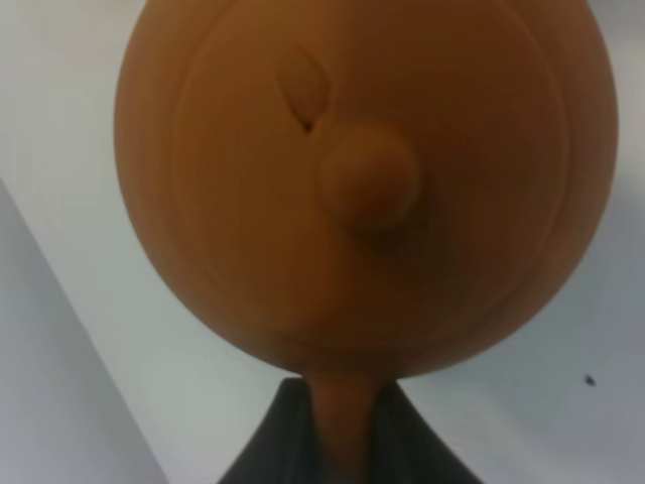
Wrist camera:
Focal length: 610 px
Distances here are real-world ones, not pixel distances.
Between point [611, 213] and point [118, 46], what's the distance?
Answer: 7.1 in
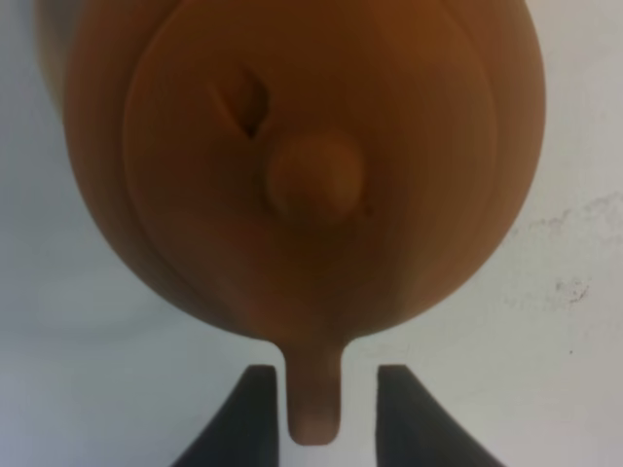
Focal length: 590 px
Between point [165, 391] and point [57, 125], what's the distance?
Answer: 3.8 in
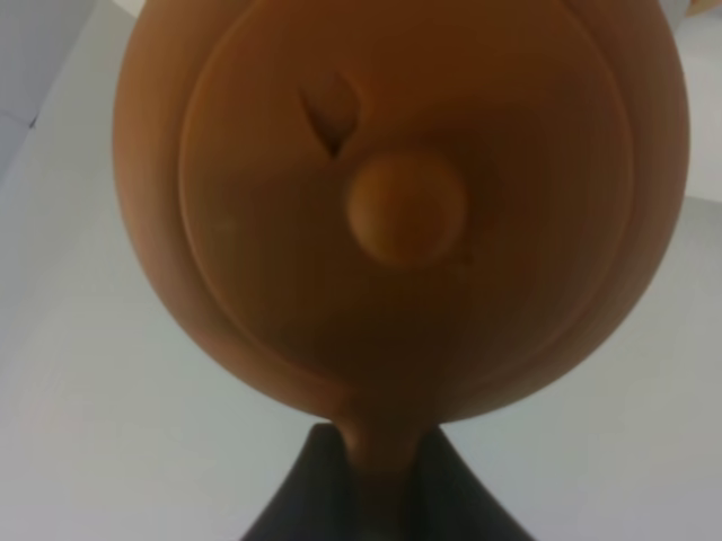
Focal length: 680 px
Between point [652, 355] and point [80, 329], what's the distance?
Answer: 13.4 in
